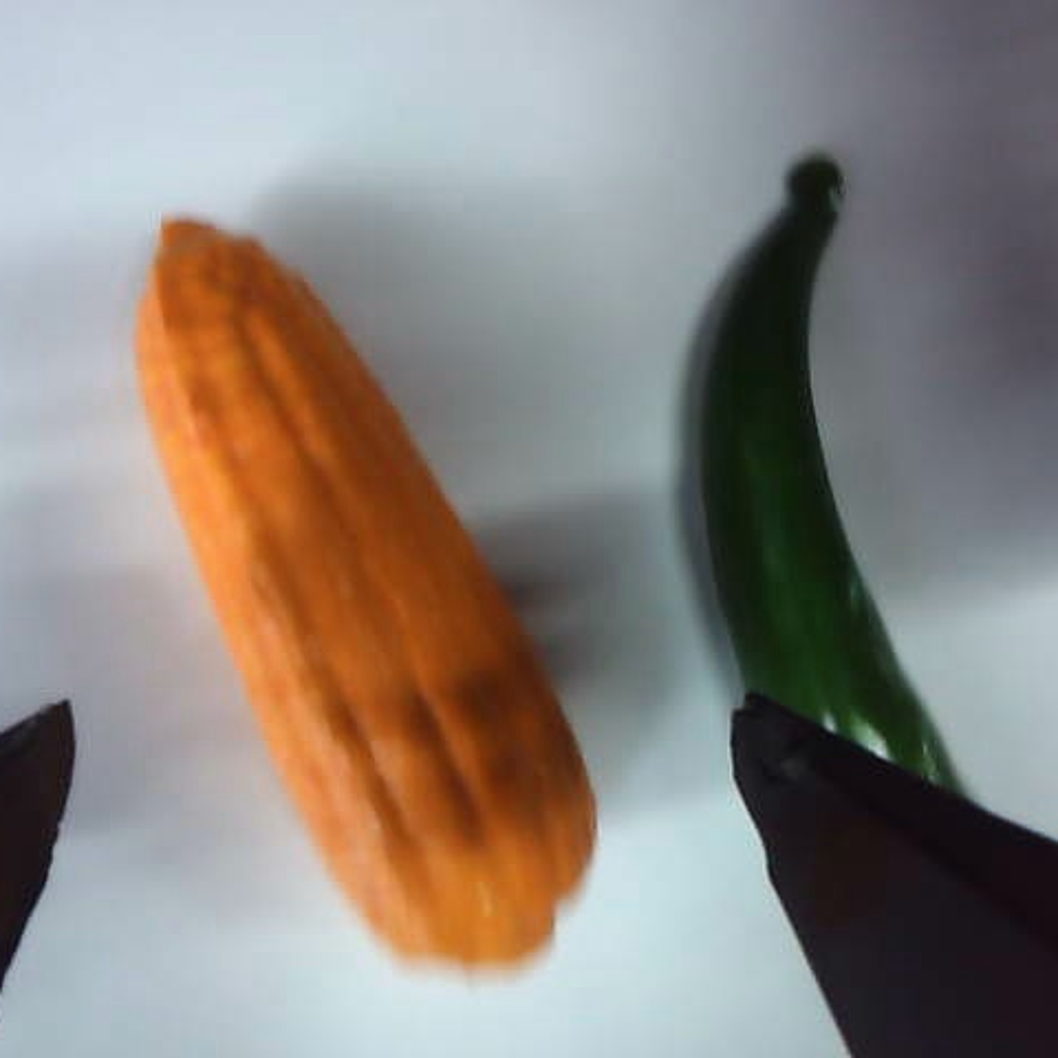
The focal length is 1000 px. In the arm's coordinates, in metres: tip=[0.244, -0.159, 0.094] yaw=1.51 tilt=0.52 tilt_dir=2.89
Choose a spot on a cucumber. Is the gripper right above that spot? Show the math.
Cucumber: pixel (790, 508)
Going straight down, the gripper lands at: (399, 728)
Error right in the image ~ 0.079 m
Error up in the image ~ 0.040 m
Image right, in the arm's axes = (cos(yaw), sin(yaw)) = (cos(1.51), sin(1.51)) = (0.061, 0.998)
Image up, in the arm's axes = (-sin(yaw), cos(yaw)) = (-0.998, 0.061)
Move = error right * image right + error up * image up = 0.079 * (0.061, 0.998) + 0.040 * (-0.998, 0.061) = (-0.035, 0.081) m
Goal = tip + move = (0.244, -0.159) + (-0.035, 0.081) = (0.209, -0.078) m
Length of the move = sqrt((-0.035)**2 + 0.081**2) = 0.088 m
Lined up (within 0.02 m)? 0.088 >= 0.02, so no
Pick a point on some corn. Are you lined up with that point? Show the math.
Corn: pixel (349, 596)
Going straight down, the gripper lands at: (399, 728)
Error right in the image ~ -0.007 m
Error up in the image ~ 0.020 m
Image right, in the arm's axes = (cos(yaw), sin(yaw)) = (cos(1.51), sin(1.51)) = (0.061, 0.998)
Image up, in the arm's axes = (-sin(yaw), cos(yaw)) = (-0.998, 0.061)
Move = error right * image right + error up * image up = -0.007 * (0.061, 0.998) + 0.020 * (-0.998, 0.061) = (-0.020, -0.006) m
Goal = tip + move = (0.244, -0.159) + (-0.020, -0.006) = (0.224, -0.165) m
Length of the move = sqrt((-0.020)**2 + (-0.006)**2) = 0.021 m
Lined up (within 0.02 m)? 0.021 >= 0.02, so no
